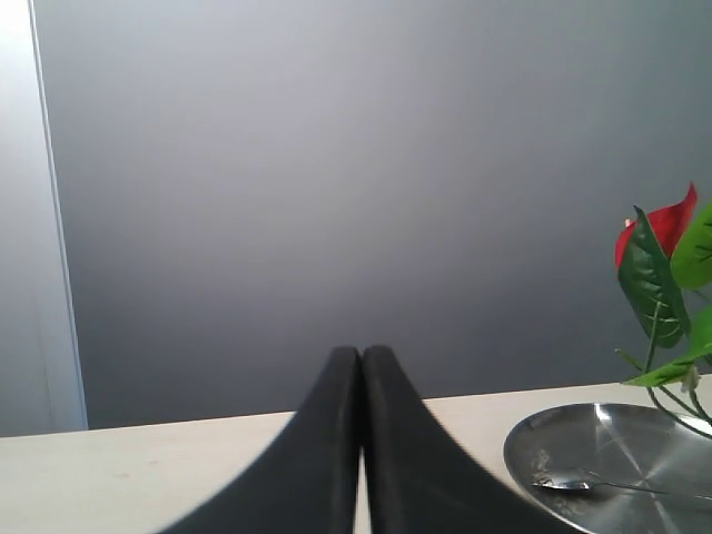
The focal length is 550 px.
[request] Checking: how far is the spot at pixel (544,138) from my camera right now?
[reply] 0.713 m
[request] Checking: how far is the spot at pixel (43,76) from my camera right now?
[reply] 0.618 m
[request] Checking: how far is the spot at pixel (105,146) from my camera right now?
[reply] 0.645 m
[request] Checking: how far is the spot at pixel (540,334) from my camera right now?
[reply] 0.768 m
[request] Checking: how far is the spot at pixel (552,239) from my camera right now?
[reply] 0.743 m
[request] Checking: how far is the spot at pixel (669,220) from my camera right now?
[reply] 0.363 m
